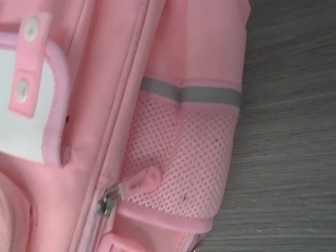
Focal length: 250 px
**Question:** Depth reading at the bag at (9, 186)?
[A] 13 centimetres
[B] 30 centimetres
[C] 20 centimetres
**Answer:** [A] 13 centimetres

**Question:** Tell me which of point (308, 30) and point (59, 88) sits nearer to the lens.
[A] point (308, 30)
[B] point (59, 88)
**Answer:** [B] point (59, 88)

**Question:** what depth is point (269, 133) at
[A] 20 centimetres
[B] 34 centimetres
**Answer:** [A] 20 centimetres

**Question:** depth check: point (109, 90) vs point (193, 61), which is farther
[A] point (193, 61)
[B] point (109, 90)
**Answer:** [A] point (193, 61)

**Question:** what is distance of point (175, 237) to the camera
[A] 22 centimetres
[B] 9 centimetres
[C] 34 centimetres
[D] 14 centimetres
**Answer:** [D] 14 centimetres

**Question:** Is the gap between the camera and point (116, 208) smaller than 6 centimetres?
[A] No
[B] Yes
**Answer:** [A] No

